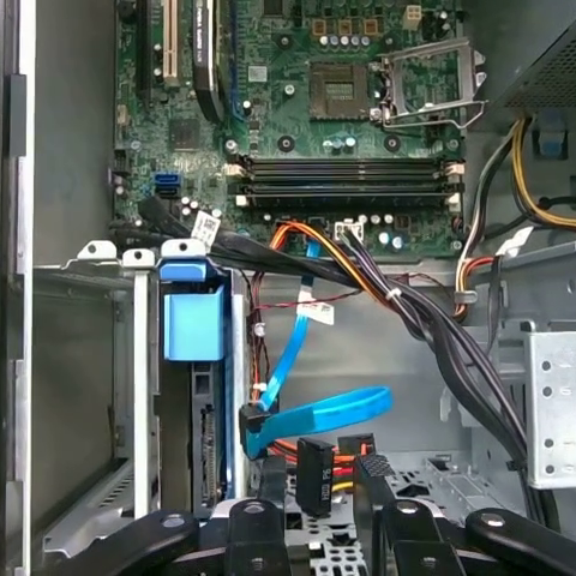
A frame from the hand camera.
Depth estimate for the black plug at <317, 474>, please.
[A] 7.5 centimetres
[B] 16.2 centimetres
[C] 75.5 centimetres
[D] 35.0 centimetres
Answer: B
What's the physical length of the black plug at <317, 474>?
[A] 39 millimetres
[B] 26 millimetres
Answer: B
